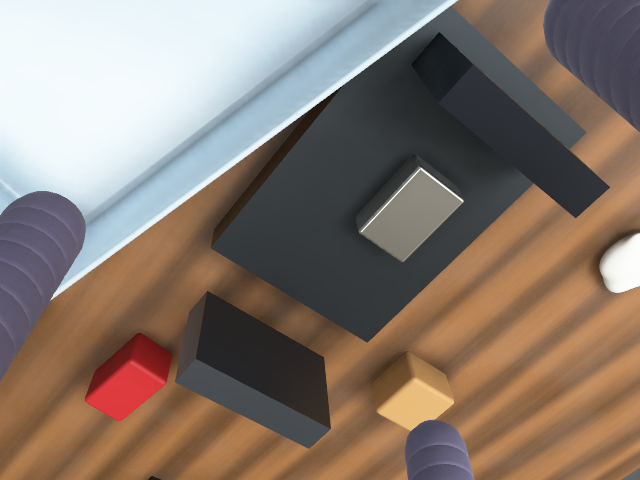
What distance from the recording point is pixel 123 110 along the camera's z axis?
0.323m

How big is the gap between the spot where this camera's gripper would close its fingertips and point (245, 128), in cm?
16.1

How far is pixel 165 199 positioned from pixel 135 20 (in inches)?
3.65

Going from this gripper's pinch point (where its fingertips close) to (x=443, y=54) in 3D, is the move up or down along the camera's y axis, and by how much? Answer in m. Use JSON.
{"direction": "up", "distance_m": 0.085}

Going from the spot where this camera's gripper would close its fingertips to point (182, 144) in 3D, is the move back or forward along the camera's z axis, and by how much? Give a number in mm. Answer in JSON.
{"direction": "forward", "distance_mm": 193}

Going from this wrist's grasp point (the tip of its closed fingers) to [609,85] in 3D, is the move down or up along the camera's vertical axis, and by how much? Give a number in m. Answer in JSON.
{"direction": "up", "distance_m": 0.023}

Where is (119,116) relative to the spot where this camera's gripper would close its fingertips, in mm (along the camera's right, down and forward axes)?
(-114, -68, 184)

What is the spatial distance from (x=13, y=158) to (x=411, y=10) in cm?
22.7

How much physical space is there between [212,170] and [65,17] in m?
0.113

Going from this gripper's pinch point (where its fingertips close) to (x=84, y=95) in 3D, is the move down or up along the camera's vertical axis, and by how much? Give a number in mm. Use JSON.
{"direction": "up", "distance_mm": 77}

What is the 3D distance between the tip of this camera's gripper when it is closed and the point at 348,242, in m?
0.211

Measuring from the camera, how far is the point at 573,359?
0.439 m

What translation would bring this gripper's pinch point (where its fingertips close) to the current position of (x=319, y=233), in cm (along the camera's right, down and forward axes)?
(-0.7, -0.5, 20.6)

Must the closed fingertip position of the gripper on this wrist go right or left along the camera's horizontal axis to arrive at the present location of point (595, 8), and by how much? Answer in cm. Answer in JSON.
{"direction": "right", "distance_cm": 3.4}

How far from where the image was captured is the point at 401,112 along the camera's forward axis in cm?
31.3

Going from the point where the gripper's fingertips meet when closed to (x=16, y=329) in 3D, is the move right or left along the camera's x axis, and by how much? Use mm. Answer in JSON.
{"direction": "left", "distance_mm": 57}

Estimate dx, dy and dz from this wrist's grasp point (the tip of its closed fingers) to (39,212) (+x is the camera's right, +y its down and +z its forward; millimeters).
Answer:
(-62, -7, -21)

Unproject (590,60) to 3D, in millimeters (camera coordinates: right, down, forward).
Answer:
(39, -26, 88)

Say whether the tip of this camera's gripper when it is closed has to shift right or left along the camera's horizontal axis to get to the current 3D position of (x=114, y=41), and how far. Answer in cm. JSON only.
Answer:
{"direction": "left", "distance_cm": 11.0}

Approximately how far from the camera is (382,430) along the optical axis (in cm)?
46.6
